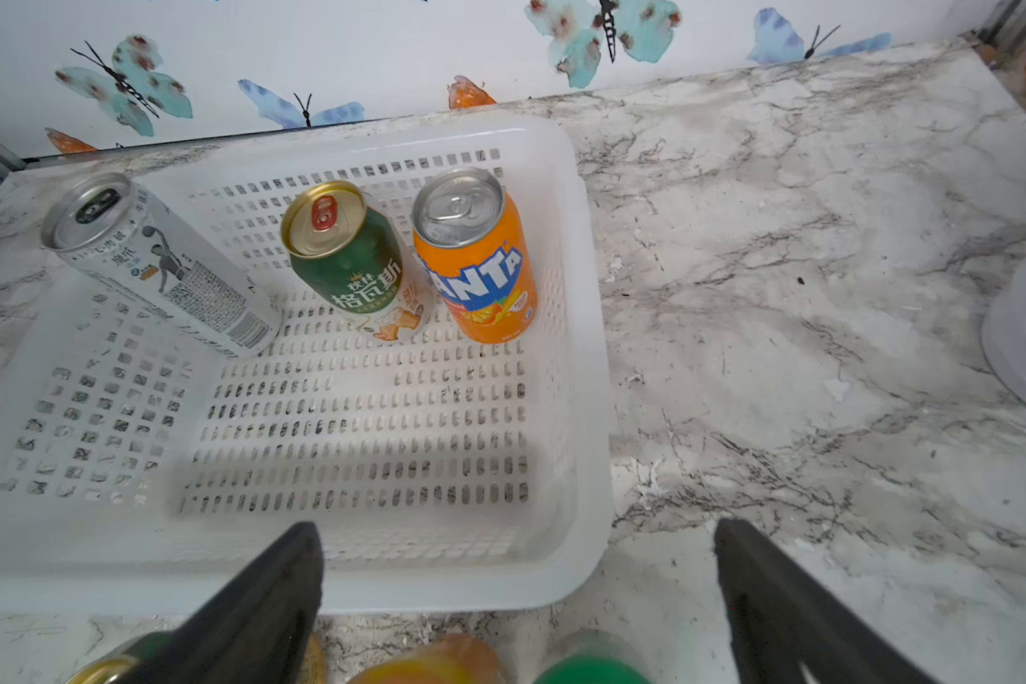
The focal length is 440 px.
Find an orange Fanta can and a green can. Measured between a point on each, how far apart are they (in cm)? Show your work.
Orange Fanta can: pixel (468, 222), depth: about 23.6 cm
Green can: pixel (351, 261), depth: about 25.1 cm
Difference across the image: about 7.1 cm
Depth difference = 25.1 - 23.6 = 1.5 cm
Distance = sqrt(difference across the image^2 + depth difference^2) = sqrt(7.1^2 + 1.5^2) = 7.3 cm
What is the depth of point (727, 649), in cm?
22.8
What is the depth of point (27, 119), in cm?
54.3
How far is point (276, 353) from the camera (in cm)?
35.4
